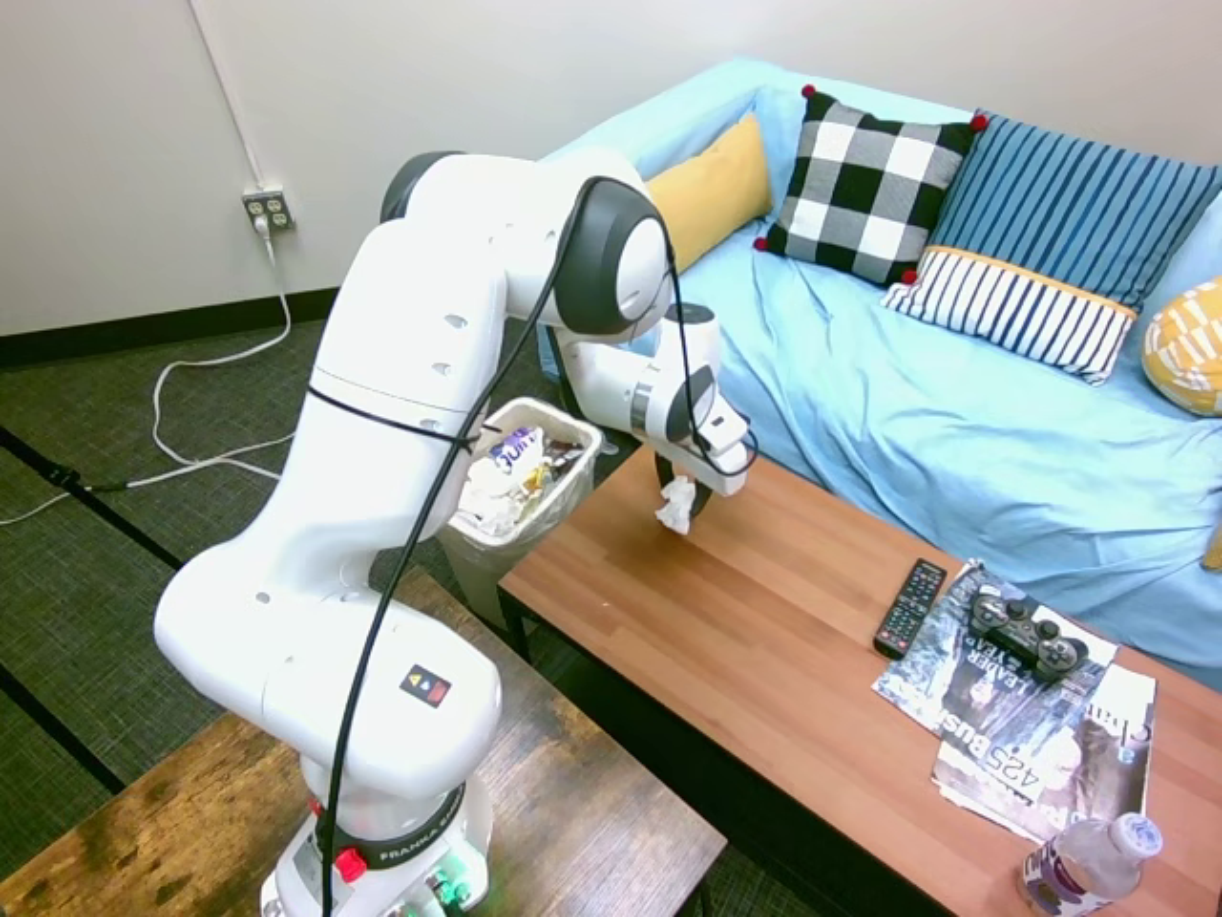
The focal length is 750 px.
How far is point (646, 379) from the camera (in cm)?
88.3
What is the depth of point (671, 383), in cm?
87.4
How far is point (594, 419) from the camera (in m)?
0.927
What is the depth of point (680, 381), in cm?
87.5
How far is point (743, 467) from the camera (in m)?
1.020
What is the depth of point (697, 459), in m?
1.040
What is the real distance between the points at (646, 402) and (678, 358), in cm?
6.6
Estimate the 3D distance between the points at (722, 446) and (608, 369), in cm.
19.0
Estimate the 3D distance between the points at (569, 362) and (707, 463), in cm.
27.8
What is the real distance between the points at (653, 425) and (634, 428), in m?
0.031
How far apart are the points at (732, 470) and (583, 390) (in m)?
0.243
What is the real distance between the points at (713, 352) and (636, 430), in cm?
13.9
